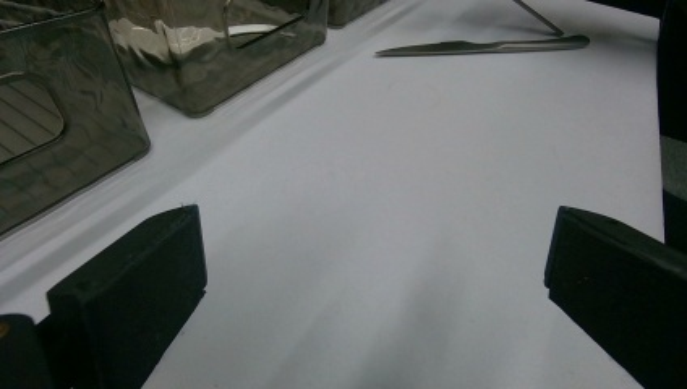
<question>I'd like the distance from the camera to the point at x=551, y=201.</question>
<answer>194 mm</answer>
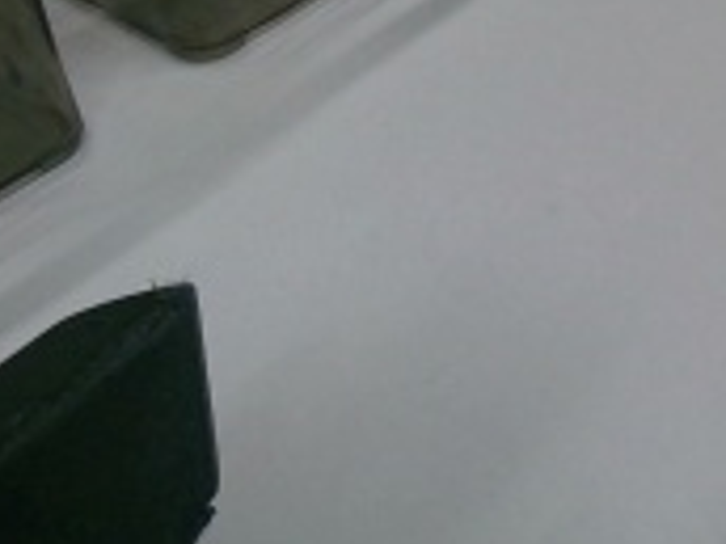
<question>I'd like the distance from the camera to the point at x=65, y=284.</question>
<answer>190 mm</answer>
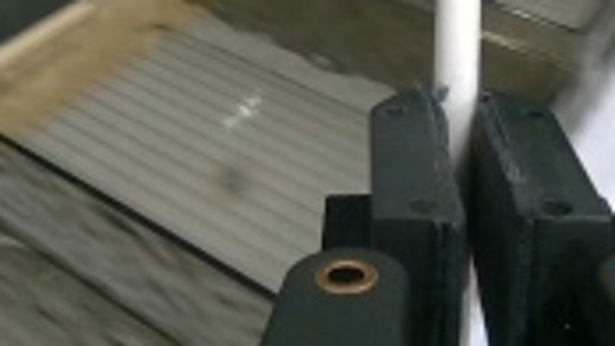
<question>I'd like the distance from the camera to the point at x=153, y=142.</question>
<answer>391 mm</answer>
